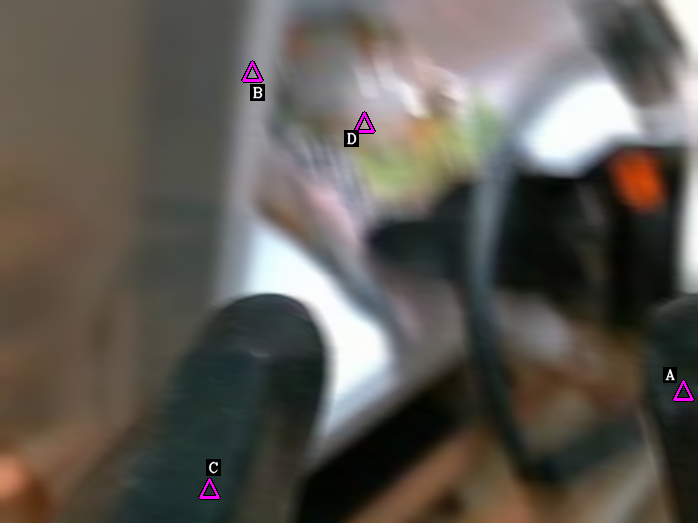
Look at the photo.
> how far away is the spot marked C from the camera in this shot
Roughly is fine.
0.06 m
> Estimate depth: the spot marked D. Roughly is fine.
0.33 m
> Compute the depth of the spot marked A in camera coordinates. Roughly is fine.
0.08 m
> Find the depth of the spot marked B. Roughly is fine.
0.14 m
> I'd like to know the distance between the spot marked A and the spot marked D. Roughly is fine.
0.26 m
